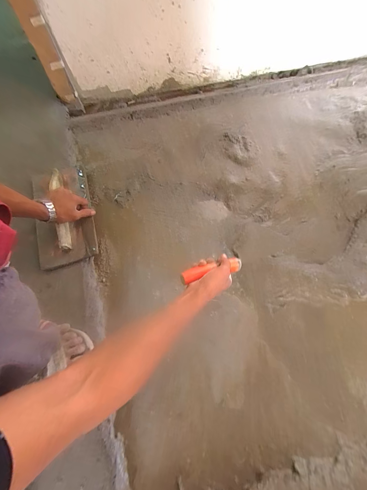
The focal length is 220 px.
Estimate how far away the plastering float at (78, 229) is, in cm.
66.2
